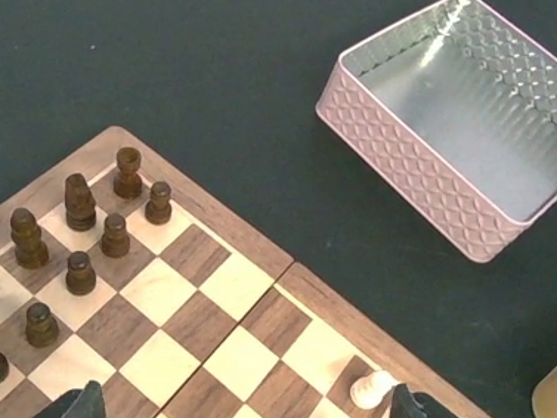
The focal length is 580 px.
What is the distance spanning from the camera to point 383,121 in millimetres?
397

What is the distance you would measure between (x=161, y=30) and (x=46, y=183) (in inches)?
7.23

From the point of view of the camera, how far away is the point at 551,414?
1.112 ft

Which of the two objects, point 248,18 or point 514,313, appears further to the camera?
point 248,18

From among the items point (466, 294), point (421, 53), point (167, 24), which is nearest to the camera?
point (466, 294)

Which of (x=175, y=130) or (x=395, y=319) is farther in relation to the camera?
(x=175, y=130)

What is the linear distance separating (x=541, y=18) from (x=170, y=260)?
47.8 cm

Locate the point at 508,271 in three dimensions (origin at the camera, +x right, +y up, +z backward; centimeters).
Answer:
(15.8, -4.3, -40.7)

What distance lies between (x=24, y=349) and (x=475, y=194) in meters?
0.277

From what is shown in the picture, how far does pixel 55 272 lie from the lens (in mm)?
300

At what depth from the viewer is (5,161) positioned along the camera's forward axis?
35.5 centimetres

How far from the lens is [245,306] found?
316 millimetres

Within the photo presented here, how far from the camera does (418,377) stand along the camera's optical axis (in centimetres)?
31.8

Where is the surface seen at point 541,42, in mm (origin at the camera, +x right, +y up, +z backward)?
(252, 160, -572)

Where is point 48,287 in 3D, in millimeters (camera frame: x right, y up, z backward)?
(-120, -41, -294)

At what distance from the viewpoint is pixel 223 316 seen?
309 millimetres

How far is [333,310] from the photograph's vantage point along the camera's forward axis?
12.88 inches

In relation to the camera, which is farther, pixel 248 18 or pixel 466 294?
pixel 248 18

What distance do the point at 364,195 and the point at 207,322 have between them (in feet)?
0.525

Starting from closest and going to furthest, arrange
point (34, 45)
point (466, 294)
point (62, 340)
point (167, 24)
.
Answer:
1. point (62, 340)
2. point (466, 294)
3. point (34, 45)
4. point (167, 24)

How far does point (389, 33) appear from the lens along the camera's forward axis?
444mm

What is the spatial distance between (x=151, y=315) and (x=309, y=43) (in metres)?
0.285

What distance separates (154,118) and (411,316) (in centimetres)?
21.7
